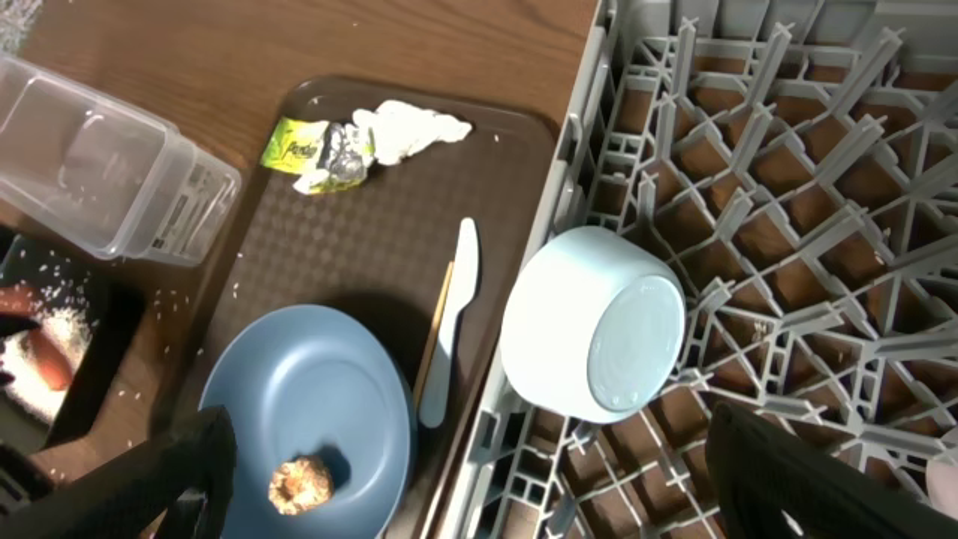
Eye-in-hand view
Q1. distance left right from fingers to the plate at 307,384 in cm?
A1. Left by 14.8 centimeters

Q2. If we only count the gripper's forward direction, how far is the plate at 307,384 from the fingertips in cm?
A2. 27.0 centimeters

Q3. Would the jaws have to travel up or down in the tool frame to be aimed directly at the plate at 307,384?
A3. Down

